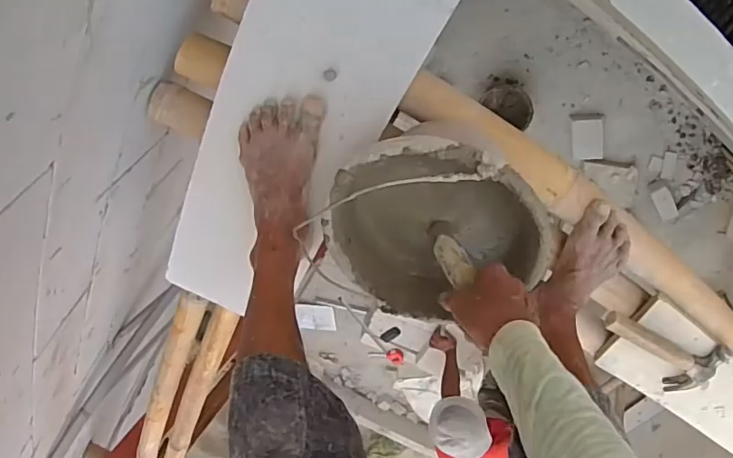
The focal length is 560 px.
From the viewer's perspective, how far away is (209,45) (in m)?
0.763

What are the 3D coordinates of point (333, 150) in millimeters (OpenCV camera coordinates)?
(-39, -95, 665)

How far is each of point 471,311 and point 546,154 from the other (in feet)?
0.995

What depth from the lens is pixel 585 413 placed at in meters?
0.378

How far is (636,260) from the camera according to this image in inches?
28.97

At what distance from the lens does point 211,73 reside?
78.2cm

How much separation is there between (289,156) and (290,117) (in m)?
0.045

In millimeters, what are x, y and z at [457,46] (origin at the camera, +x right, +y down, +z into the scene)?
(412, -867, 2471)

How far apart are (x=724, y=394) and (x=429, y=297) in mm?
622

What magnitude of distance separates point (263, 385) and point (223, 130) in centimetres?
32.8

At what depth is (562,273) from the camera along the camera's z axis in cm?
74.6

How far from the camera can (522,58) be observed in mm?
2387

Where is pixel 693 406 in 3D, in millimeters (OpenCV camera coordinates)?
(606, 299, 855)

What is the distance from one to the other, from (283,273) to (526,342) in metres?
0.301

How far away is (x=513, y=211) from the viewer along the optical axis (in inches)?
26.08

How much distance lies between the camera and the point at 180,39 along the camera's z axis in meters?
0.711

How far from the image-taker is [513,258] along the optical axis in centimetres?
63.9
